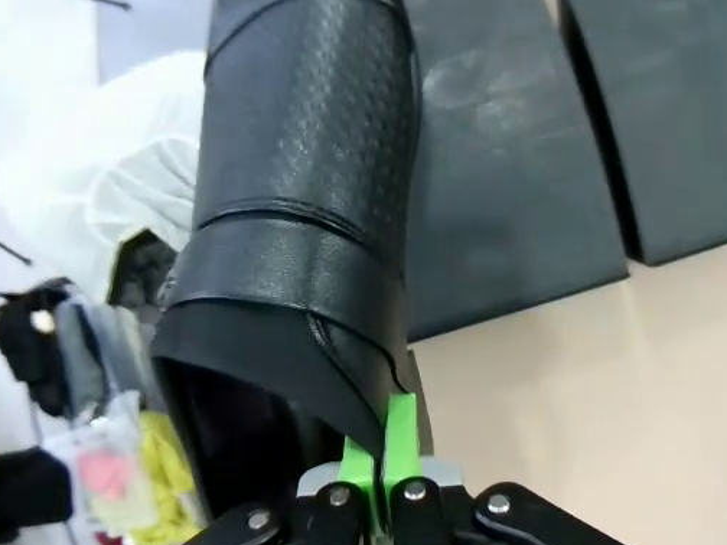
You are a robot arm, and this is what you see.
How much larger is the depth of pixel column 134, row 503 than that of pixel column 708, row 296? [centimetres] approximately 95.4 centimetres
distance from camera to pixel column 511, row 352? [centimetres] approximately 40.7 centimetres
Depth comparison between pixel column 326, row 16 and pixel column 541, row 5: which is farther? pixel column 541, row 5
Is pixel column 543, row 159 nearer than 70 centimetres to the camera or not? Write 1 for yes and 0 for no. 1
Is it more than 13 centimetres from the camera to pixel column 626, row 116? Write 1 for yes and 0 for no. 1
